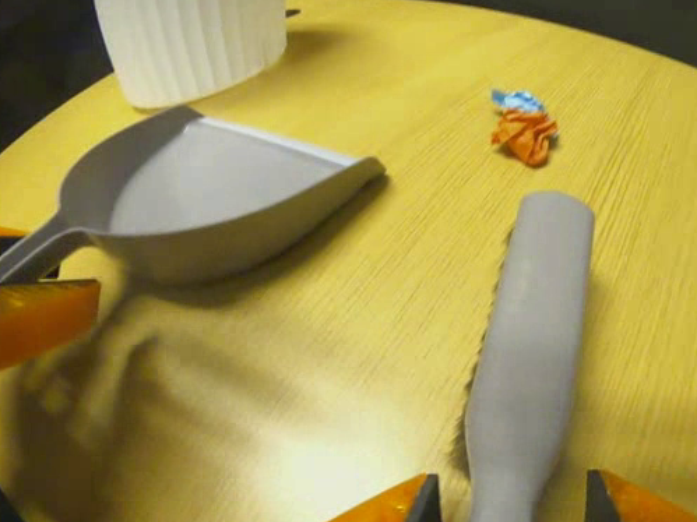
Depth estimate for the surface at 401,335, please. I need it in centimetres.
20.5cm
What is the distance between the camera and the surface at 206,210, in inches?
11.3in
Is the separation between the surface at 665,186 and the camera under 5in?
No
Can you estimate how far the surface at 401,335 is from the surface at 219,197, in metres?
0.165m
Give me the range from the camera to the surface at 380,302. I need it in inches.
8.6in
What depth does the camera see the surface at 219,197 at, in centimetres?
29.2cm
